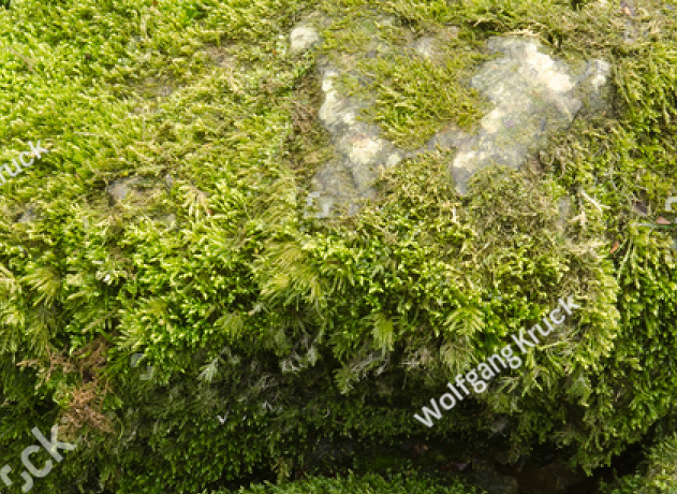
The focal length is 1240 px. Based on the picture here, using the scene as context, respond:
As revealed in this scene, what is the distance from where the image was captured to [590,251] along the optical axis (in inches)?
172

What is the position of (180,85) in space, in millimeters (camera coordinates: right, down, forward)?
(-607, -621, 4743)

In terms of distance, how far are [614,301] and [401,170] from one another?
2.92ft

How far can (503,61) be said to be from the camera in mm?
4565

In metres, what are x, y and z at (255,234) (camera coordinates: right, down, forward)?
(-0.29, -0.04, 4.35)

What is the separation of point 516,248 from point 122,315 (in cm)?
140

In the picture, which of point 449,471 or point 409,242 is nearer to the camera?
point 409,242

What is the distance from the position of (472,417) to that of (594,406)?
0.46m

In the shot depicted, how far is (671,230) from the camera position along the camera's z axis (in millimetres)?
4588

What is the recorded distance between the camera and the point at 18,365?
14.7 ft

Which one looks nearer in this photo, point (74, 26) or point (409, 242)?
point (409, 242)

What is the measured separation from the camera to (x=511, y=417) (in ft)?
15.7

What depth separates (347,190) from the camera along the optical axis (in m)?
4.37

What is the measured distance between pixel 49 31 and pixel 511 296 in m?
2.20

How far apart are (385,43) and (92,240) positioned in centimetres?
131

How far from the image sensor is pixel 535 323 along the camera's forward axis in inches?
170

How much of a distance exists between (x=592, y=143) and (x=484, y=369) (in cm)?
91

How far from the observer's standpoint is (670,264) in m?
4.56

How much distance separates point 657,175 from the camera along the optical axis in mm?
4573

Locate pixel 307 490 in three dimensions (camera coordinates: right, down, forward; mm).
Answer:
(-121, 938, 4761)
